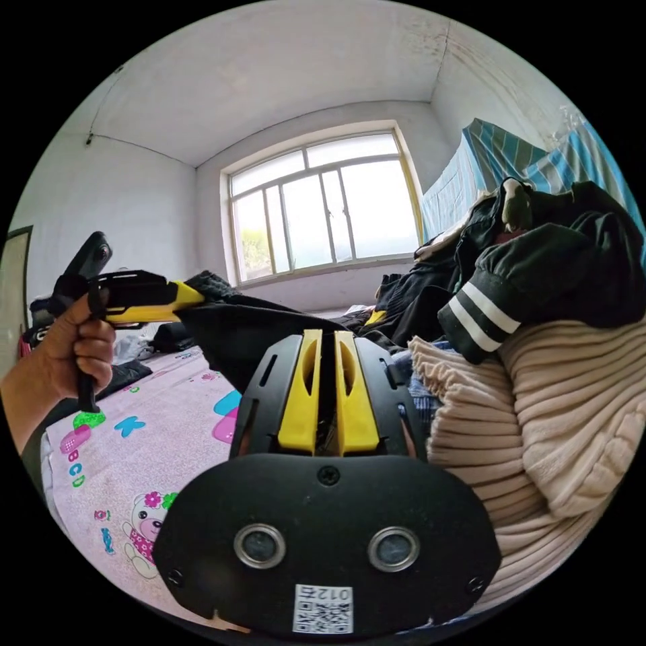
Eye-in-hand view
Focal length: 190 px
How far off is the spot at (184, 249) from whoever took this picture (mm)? Around 2148 mm.
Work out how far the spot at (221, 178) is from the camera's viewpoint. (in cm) Around 207.6 cm.
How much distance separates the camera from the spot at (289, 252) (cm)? Around 232.4 cm.
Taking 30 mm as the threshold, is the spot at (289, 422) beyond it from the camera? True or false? True.
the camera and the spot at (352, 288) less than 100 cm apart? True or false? False.
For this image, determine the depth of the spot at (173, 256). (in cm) Around 199.6 cm.
